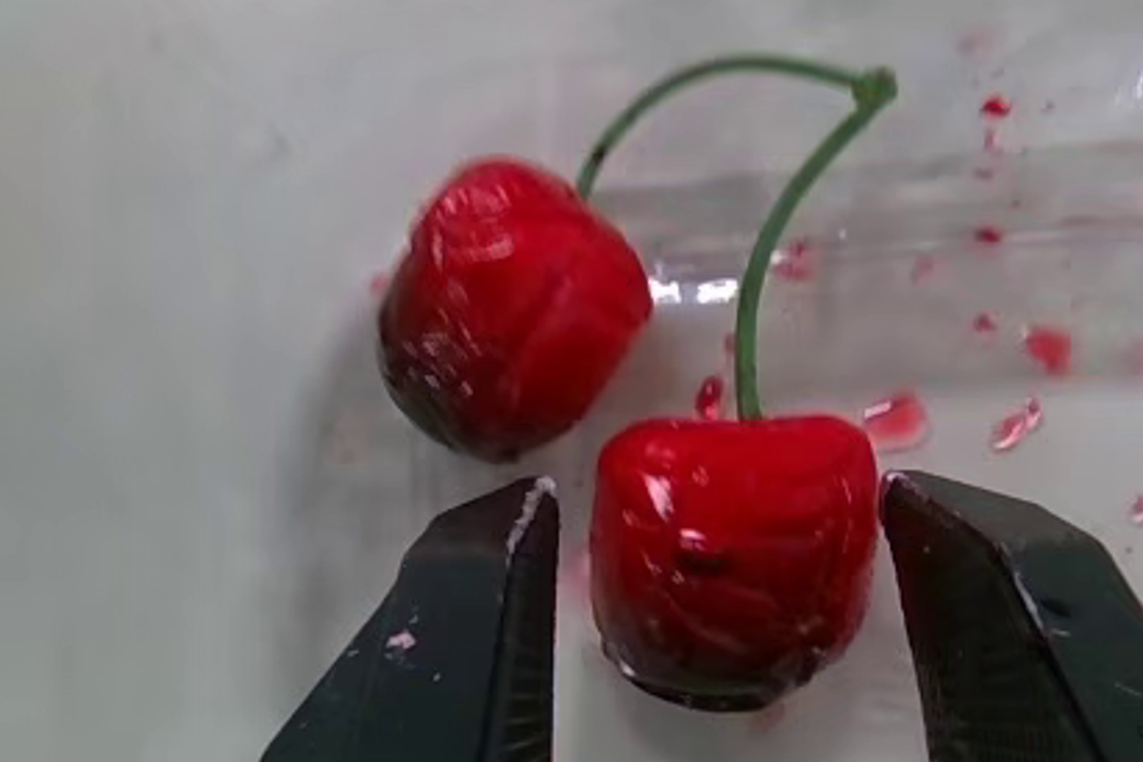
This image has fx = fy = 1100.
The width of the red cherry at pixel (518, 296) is 2.4 cm.
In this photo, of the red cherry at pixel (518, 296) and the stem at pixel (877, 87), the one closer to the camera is the red cherry.
